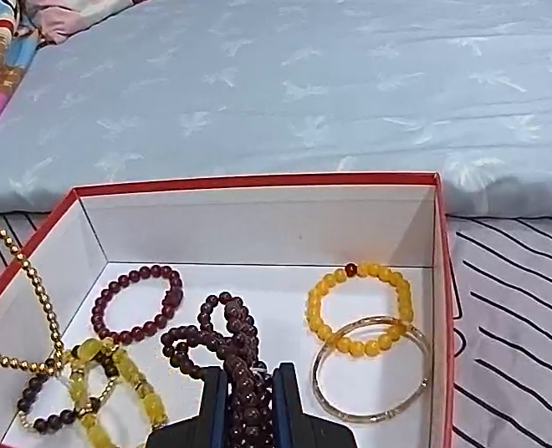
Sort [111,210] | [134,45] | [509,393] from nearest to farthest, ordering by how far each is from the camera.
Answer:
[509,393] < [111,210] < [134,45]

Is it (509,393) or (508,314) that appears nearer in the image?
(509,393)

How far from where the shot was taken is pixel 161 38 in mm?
676

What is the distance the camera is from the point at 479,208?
31.9cm

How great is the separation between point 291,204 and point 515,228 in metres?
0.15

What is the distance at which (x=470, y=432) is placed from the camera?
21.1 cm

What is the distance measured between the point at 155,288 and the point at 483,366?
0.20m

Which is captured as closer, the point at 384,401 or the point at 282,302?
the point at 384,401

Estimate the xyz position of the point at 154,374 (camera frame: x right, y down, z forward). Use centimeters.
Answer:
(-6.7, 8.2, 27.1)

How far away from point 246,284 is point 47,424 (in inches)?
5.71

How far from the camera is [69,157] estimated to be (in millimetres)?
427

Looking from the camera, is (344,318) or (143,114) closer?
(344,318)

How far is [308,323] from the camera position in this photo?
0.934ft

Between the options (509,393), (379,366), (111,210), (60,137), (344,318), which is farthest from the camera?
(60,137)

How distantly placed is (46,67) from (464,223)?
24.91 inches

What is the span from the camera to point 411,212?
28.3cm

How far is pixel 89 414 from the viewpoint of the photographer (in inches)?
9.71

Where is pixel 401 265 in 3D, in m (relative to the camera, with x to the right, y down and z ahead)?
(0.075, 0.024, 0.304)

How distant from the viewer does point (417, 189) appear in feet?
0.90

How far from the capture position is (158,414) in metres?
0.24

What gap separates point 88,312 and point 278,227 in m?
0.14

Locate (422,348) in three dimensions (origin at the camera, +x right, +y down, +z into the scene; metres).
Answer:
(0.076, 0.063, 0.255)

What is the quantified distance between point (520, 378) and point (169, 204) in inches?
8.82
